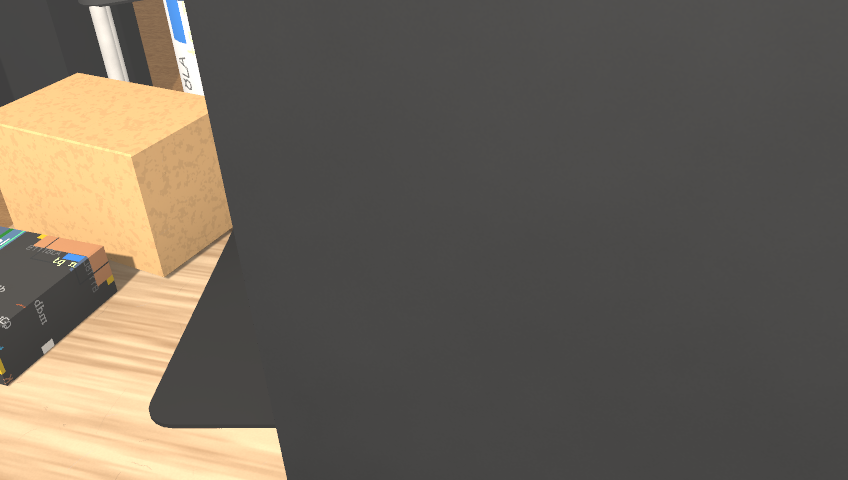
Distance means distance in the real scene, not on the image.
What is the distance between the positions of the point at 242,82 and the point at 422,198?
0.164 feet

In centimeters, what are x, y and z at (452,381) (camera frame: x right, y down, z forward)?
(0.7, 3.7, 22.6)

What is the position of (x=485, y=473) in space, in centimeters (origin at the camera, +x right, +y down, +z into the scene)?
(1.7, 6.5, 24.0)

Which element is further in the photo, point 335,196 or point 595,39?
point 335,196

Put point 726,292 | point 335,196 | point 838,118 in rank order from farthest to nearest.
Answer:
point 335,196 → point 726,292 → point 838,118

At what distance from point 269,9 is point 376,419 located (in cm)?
11.8

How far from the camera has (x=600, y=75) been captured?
0.168 metres

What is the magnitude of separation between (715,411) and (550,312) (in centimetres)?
4.4

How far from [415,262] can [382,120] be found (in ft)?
0.122

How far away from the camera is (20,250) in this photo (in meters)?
0.395

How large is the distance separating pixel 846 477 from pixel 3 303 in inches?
12.49

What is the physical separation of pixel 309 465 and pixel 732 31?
182mm

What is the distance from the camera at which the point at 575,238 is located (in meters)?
0.189

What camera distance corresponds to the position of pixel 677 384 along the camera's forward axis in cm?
19.9

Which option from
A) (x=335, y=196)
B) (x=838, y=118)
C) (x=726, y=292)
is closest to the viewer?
(x=838, y=118)

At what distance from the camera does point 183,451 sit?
0.317 meters

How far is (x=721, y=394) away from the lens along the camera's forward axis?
0.196m

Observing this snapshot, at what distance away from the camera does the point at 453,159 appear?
0.190 m

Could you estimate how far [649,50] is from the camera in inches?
6.36

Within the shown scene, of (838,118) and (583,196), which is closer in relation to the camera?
(838,118)

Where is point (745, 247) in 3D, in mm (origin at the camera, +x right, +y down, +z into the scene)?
(65, 2, 175)

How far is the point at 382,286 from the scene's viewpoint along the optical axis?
21.8cm
